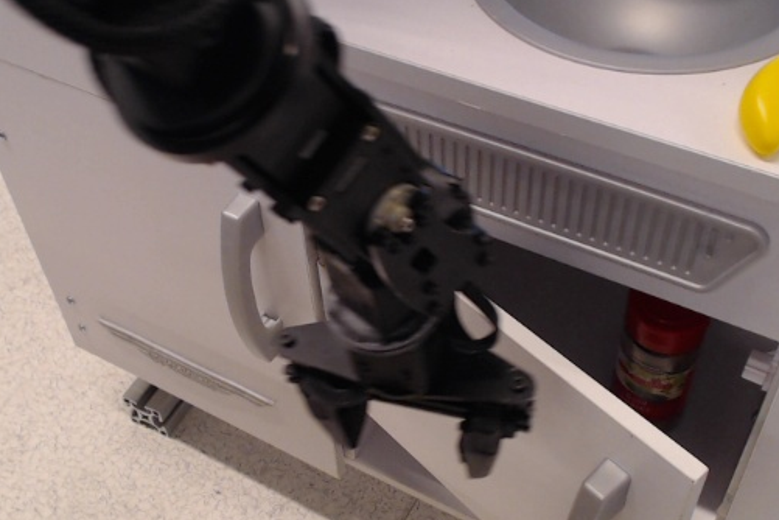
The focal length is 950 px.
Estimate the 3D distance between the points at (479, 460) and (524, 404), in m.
0.037
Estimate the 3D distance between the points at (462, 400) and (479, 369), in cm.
1.3
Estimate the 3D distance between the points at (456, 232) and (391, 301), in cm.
3.1
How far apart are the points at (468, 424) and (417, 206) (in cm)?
12.7
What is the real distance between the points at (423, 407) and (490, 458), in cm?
3.3
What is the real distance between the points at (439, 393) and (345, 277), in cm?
7.5
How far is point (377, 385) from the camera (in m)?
0.354
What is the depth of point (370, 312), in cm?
30.2
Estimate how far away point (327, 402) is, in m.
0.373
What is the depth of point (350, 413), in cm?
40.0
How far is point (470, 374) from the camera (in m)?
0.352
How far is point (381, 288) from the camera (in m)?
0.289
